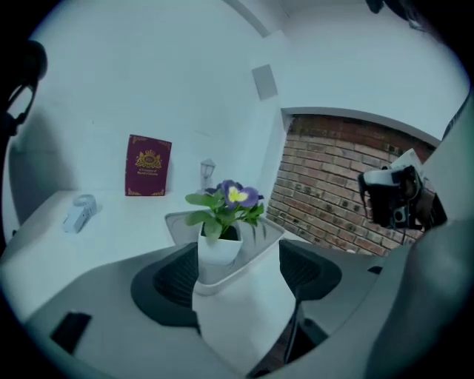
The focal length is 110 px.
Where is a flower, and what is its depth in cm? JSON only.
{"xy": [238, 195], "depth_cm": 15.5}
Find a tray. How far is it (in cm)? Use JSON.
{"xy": [215, 278], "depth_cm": 14.2}
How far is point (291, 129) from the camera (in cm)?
73.1
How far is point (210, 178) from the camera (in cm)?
61.8
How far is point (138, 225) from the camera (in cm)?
22.1
